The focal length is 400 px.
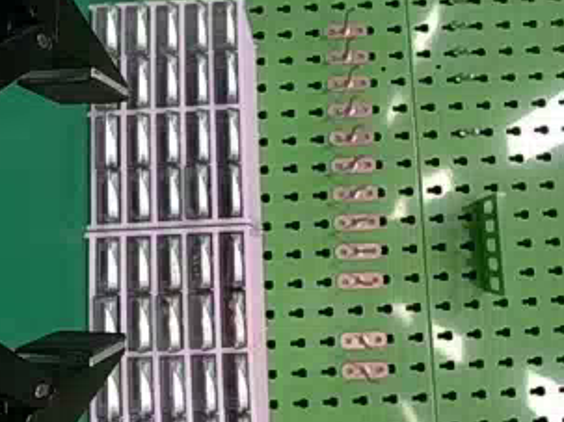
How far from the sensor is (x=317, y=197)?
27.88 inches

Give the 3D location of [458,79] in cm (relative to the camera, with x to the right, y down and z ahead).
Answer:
(31.9, -23.8, 70.6)

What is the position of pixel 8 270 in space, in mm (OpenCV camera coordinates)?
(-278, 61, 422)

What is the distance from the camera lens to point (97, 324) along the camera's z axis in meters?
0.54

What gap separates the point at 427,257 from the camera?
671mm

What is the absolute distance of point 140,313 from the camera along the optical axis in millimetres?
538

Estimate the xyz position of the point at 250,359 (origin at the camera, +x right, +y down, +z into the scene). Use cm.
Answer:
(-4.1, 19.6, 52.9)

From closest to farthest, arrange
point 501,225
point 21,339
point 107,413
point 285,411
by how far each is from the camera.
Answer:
point 21,339, point 107,413, point 501,225, point 285,411

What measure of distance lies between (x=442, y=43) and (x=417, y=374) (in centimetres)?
58.2

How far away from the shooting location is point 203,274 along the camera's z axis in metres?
0.54

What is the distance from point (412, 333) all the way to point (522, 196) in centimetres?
30.5

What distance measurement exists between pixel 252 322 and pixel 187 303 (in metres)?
0.09

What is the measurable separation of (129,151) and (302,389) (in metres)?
0.46

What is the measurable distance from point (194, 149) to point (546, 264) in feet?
1.99

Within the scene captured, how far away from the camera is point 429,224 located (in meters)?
0.68

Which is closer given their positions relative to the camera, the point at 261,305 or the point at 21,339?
the point at 21,339

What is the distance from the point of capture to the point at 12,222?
431mm

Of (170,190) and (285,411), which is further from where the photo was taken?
(285,411)

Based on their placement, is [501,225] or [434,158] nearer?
[501,225]

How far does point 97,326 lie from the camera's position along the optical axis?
53.7cm

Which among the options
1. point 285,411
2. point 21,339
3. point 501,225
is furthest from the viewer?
point 285,411

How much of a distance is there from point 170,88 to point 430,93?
0.44 m

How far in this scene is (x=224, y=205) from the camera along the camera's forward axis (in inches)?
21.91
